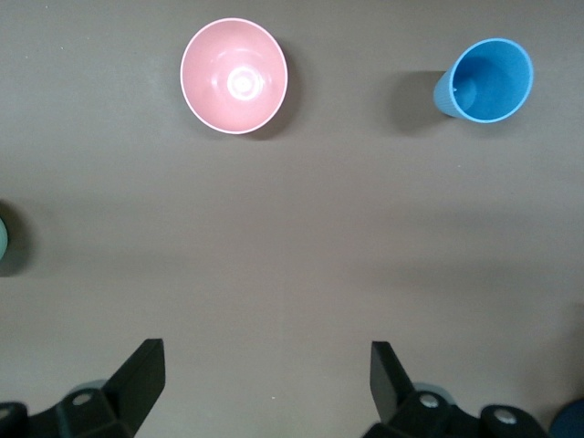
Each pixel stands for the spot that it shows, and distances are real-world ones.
need distance the point at <179, 128> to the point at <248, 409> Just about 18.8 in.
How far back from the lens is the point at <219, 370>? 23.4 in from the camera.
How far back from the lens is the point at <155, 73>? 19.5 in.
